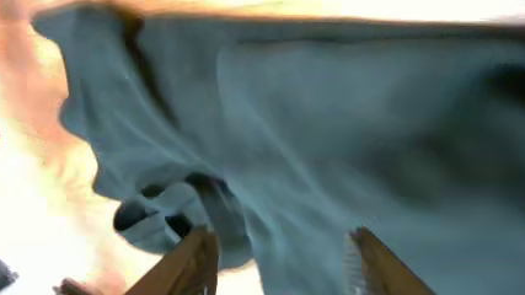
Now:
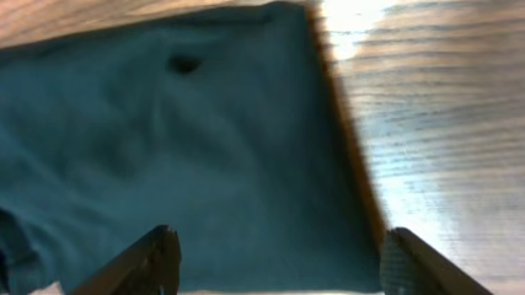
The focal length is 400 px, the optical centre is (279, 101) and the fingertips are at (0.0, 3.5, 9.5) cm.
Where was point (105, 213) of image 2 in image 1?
[339, 221]
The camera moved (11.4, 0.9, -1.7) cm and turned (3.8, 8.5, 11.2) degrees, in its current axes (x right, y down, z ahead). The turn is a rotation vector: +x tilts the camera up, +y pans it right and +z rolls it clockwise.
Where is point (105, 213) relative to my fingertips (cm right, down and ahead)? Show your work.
Match in image 1: (339, 221)
Lens distortion: small
With the camera's turn undone = (339, 221) rotated by (-3.8, -8.5, -11.2) degrees = (305, 240)
Disparity in x = 305 − 105 = 200 px
Pixels from centre = 305 − 279 = 26 px
Depth = (focal length × move right − pixels from centre × move ahead) ÷ disparity = (400 × 11.4 − 26 × (-1.7)) ÷ 200 = (4560 − (-44.2)) ÷ 200 = 4604.2 ÷ 200 = 23.0 cm
Right of the camera = (x − centre x) × depth ÷ focal length = (105 − 279) × 23.0 ÷ 400 = -10.0 cm
Down from the camera = (y − centre y) × depth ÷ focal length = (213 − 101) × 23.0 ÷ 400 = 6.4 cm
Offset = (right, down, depth) − fingertips = (-10.0, 6.4, 23.0) − (0.0, 3.5, 9.5) = (-10.0, 2.9, 13.5) cm
Is that point where the fingertips would close? no
